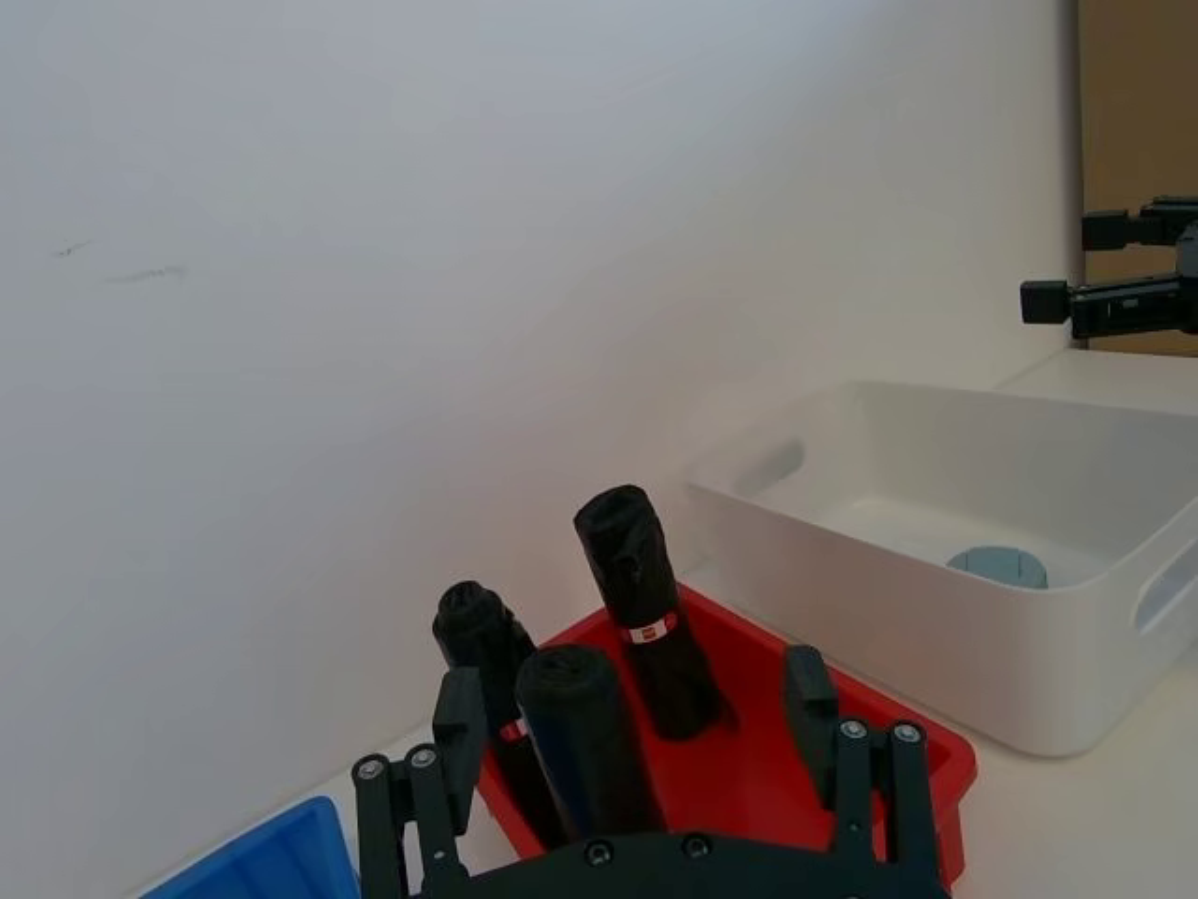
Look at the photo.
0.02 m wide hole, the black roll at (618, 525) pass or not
no
